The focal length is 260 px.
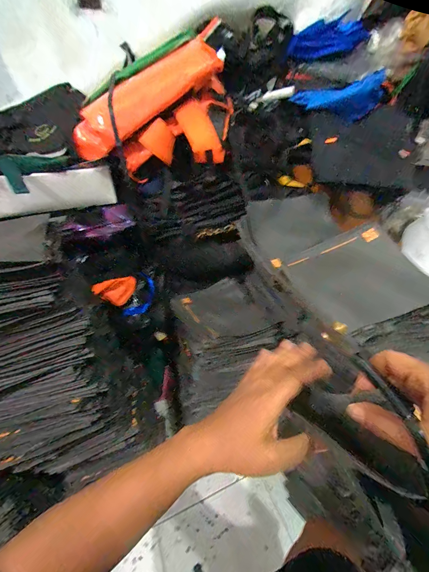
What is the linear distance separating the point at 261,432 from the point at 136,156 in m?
0.853

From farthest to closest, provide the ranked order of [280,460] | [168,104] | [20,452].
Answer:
[168,104] → [20,452] → [280,460]

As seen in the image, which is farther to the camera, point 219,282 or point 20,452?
point 219,282

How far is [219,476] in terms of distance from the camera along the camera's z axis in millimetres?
1002

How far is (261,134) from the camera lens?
0.955 meters

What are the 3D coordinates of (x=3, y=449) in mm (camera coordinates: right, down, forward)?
(-532, 414, 646)

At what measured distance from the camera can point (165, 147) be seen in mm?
809

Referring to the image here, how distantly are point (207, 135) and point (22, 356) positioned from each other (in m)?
0.784

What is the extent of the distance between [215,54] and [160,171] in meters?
0.357

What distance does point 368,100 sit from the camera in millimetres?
1008

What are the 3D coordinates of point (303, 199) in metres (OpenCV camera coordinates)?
(0.353, -0.343, 1.010)

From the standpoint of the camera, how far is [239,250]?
1000mm

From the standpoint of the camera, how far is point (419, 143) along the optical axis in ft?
3.499

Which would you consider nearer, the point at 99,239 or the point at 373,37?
the point at 99,239

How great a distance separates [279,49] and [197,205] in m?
0.704

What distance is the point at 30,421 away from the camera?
2.115ft

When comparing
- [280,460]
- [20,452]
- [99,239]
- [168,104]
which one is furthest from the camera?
[99,239]

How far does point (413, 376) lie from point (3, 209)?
953 millimetres

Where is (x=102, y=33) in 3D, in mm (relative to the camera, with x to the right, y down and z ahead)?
(-423, -954, 966)

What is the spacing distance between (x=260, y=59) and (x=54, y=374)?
4.225 ft

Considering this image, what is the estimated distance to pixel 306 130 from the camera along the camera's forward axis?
0.961 meters

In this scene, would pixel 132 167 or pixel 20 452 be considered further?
pixel 132 167

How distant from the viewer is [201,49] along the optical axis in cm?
73.2
